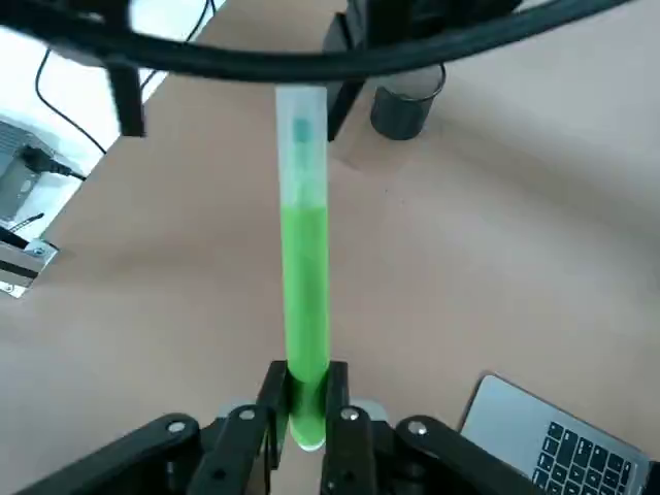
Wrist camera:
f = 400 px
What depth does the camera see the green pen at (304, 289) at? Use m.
Roughly 0.127 metres from the viewpoint.
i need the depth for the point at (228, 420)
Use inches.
Close to 4.2 inches.
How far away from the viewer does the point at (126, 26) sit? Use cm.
10.6 centimetres.
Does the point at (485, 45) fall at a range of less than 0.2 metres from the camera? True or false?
true
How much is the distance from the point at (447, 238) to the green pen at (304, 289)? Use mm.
I get 455 millimetres.
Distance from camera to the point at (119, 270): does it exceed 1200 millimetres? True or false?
false
